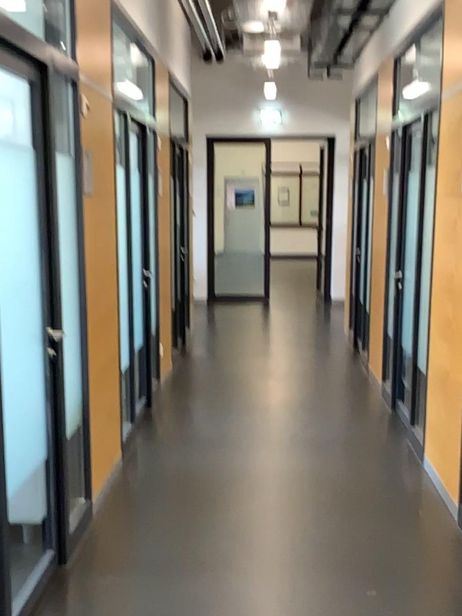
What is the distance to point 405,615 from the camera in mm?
3674

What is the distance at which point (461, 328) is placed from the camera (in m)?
4.85

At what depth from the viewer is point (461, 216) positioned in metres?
4.79

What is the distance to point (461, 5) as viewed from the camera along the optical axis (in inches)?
189

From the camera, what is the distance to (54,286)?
4201mm
